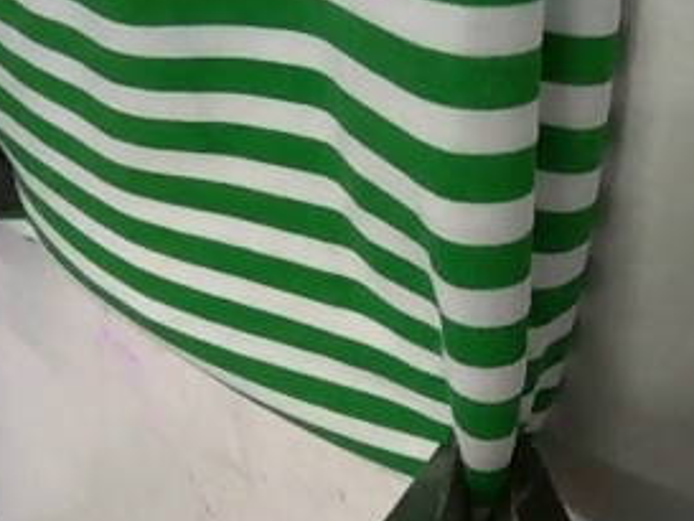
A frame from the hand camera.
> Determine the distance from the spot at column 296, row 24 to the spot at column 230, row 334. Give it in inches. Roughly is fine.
Approx. 3 inches.
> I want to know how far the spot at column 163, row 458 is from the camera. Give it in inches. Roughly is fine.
Approx. 11 inches.
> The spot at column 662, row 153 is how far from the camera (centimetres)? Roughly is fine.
Approx. 11 centimetres.
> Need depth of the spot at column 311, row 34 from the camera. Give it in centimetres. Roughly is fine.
Approx. 14 centimetres.
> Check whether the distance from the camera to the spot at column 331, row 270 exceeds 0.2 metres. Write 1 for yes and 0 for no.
0
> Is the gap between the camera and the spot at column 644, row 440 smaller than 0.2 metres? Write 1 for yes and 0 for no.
1
